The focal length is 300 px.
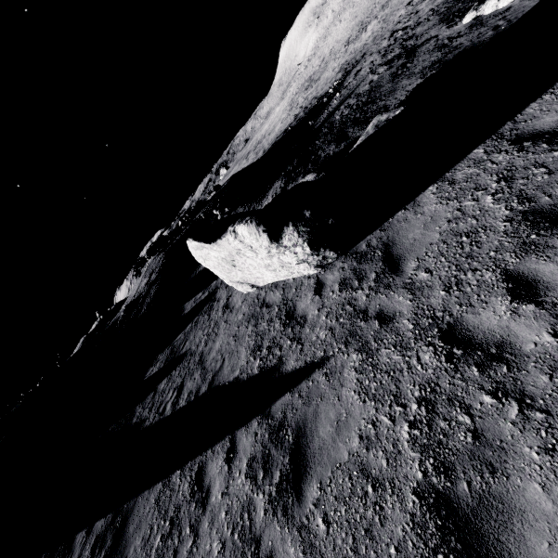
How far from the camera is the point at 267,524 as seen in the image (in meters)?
4.48

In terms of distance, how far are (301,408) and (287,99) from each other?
3352 inches

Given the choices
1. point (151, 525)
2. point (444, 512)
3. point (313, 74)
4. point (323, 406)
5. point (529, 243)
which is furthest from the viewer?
point (313, 74)

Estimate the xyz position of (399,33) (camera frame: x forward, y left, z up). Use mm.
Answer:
(19196, -7623, 15450)

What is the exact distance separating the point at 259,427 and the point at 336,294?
10.6ft

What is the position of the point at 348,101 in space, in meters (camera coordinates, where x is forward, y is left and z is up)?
(18.08, -4.16, 10.58)

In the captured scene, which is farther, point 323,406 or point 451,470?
point 323,406

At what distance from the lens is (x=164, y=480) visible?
717cm

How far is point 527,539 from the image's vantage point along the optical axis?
257 centimetres

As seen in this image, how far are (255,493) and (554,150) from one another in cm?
746

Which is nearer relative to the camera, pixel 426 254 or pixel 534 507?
pixel 534 507

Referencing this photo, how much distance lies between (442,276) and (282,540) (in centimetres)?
469

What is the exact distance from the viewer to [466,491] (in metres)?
3.06

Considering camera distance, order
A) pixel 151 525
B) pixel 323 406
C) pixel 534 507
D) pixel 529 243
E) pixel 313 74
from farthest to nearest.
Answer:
1. pixel 313 74
2. pixel 151 525
3. pixel 323 406
4. pixel 529 243
5. pixel 534 507

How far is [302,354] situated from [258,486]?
2.49 m

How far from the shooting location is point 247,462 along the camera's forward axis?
555cm

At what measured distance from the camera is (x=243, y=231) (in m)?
7.55

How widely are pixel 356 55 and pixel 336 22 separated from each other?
42.5 metres

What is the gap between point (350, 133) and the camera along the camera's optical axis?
539 inches

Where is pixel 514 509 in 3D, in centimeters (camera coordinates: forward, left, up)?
(274, -221, -217)

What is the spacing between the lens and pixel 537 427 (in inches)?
117

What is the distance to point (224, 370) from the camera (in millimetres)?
8316

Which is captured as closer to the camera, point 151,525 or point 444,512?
point 444,512
